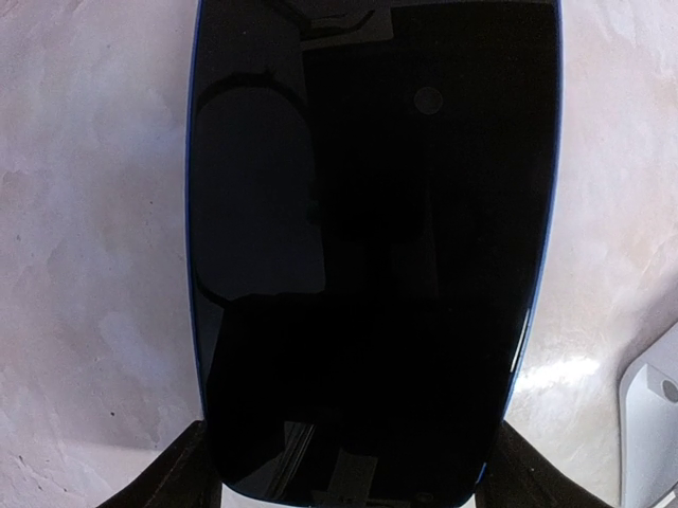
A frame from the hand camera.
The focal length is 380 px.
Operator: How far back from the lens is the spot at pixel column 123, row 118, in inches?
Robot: 3.1 in
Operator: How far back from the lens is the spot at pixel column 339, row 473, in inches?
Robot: 3.1 in
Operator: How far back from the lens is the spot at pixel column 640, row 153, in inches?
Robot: 3.4 in
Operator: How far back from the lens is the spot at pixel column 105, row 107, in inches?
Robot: 3.0 in
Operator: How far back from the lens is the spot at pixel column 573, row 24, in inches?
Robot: 3.1 in
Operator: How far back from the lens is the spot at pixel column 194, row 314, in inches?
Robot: 3.1 in
